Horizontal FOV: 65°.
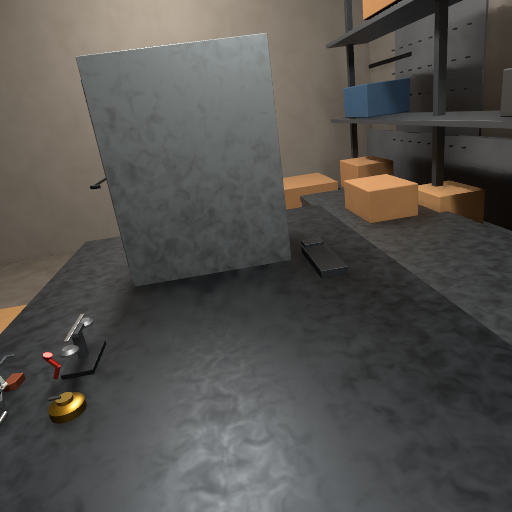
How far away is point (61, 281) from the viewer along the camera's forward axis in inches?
83.61

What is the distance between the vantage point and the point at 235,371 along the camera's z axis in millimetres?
1185

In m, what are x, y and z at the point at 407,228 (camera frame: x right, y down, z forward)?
(0.945, -0.172, 2.506)

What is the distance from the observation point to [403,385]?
1035mm

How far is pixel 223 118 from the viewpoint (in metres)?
1.724

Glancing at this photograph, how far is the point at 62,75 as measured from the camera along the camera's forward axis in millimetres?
5069

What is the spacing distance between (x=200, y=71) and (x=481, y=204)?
2127mm

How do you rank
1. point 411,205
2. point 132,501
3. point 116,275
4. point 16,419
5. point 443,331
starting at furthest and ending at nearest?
1. point 411,205
2. point 116,275
3. point 443,331
4. point 16,419
5. point 132,501

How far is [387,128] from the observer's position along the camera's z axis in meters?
5.304

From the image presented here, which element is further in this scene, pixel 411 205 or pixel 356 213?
pixel 356 213

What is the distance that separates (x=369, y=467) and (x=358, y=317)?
2.018 ft

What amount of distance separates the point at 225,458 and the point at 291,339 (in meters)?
0.489

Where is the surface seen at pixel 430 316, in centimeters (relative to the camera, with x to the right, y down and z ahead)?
(57.7, 20.0, 132.8)

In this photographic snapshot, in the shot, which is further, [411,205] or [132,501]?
[411,205]

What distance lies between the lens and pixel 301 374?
113.2 cm

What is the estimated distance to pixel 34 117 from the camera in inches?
203.97

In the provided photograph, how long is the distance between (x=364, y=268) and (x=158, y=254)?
0.943m

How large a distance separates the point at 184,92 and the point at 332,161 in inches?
176.66

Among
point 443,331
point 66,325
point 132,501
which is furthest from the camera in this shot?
point 66,325

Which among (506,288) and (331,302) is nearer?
(331,302)

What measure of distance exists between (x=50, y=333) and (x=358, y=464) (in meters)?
1.266

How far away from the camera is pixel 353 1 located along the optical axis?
5.228 metres

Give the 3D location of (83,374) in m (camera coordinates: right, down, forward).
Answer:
(-0.543, 0.373, 1.263)
